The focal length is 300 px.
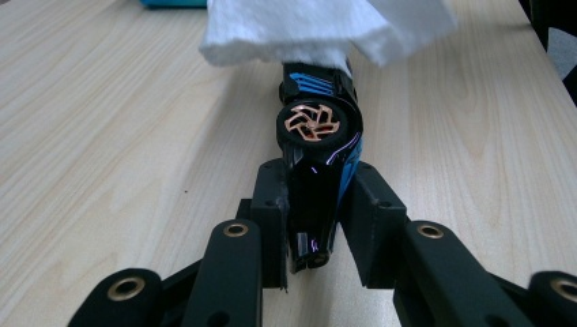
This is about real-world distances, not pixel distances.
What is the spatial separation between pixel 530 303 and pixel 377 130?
0.131m

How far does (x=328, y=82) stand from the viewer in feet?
0.280

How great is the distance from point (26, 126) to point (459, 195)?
0.258 meters

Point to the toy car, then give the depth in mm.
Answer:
[317,136], 72 mm

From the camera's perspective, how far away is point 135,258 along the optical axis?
132 mm

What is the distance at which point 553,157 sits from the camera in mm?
163

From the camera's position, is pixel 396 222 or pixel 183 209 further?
pixel 183 209

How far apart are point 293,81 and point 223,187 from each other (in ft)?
0.281

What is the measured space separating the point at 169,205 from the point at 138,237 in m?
0.020

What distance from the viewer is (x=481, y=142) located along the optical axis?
171 mm

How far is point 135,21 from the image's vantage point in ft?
0.871

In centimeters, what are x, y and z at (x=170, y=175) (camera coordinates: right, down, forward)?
(-6.4, 0.6, 16.0)

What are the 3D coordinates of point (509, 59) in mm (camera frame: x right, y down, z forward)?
(167, -79, 221)

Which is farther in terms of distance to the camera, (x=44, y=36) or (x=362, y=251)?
(x=44, y=36)

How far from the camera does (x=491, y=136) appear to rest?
17.4cm

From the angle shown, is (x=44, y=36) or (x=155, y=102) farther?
(x=44, y=36)

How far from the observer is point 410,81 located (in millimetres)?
207

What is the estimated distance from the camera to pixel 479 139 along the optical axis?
0.565 feet
